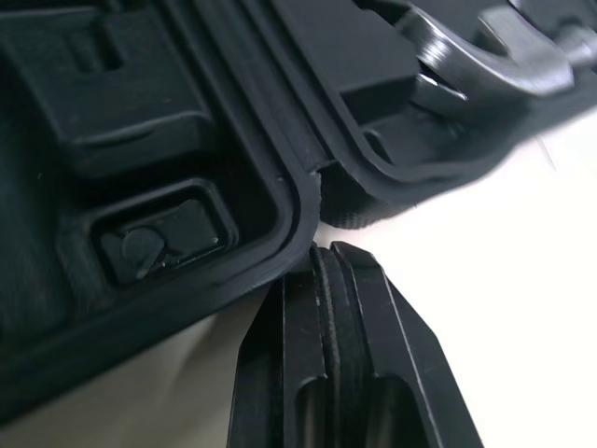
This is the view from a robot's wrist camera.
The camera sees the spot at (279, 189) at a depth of 0.07 metres.
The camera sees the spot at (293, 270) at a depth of 0.08 metres.
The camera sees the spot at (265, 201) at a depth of 0.07 metres.
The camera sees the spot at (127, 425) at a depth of 0.07 metres.
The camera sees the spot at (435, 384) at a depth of 0.06 metres.
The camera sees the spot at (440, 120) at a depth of 0.11 metres.
